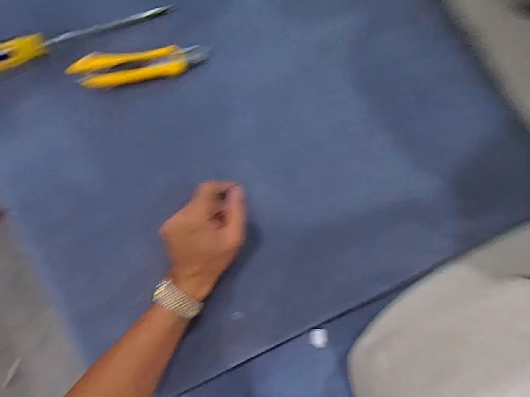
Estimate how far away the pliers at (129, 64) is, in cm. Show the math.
Edges: (65, 71), (207, 57)
True span across the line of sight ≈ 17.7 cm
Apparent span = √((207 - 65)² + (71 - 57)²) = 143 px
Focal length ≈ 290 px
Depth = focal length · true span / apparent span = 290 · 17.7 / 143 = 35.9 cm
